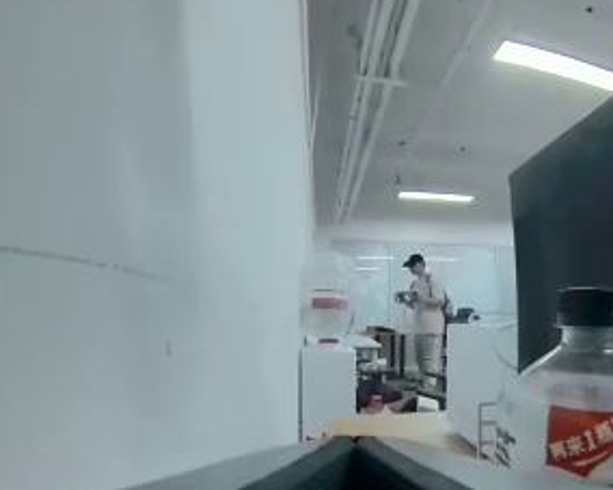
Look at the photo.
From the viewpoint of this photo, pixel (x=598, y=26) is 2.16 metres away.
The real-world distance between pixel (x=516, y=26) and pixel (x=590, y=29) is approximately 0.79 metres.
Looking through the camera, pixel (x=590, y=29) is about 2.24 metres away.
